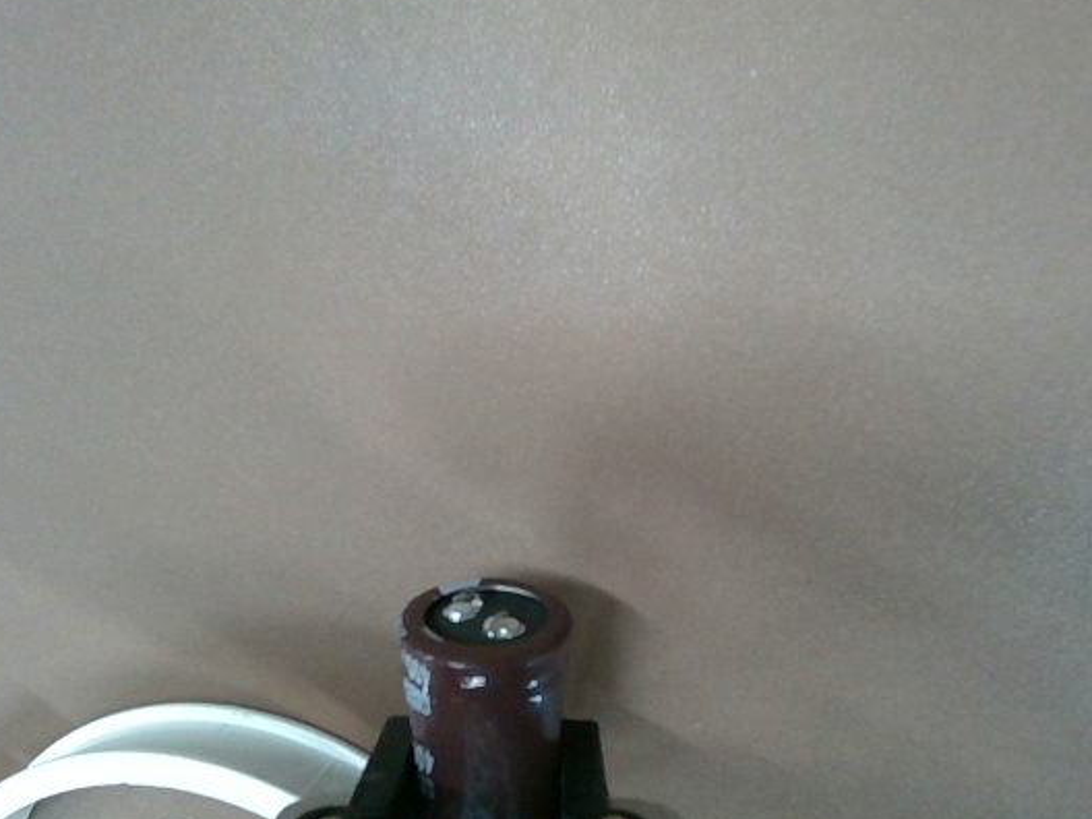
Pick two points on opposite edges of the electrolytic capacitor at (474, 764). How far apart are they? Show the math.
Real size: about 2.4 cm
Edges: (416, 764), (559, 764)
Size in pixels = 559 - 416 = 143 px
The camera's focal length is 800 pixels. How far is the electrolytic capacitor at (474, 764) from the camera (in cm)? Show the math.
Depth = focal length * real size / size in pixels = 800 * 2.4 / 143 = 13.4 cm
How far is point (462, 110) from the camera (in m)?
0.147
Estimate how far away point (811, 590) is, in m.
0.152
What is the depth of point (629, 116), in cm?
14.1
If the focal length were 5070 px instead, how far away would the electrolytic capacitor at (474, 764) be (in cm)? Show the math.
Depth = focal length * real size / size in pixels = 5070 * 2.4 / 143 = 85.1 cm
